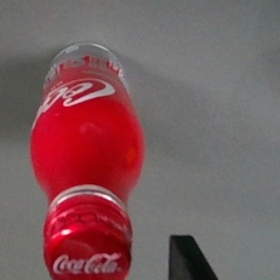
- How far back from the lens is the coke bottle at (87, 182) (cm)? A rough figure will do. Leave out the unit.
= 16
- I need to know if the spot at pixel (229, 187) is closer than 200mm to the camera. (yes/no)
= No.
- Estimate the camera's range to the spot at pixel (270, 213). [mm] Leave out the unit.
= 366
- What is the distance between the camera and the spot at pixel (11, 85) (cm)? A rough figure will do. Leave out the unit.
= 30
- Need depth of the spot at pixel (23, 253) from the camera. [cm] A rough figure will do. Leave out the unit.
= 36
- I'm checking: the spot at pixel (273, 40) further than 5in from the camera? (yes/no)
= Yes.
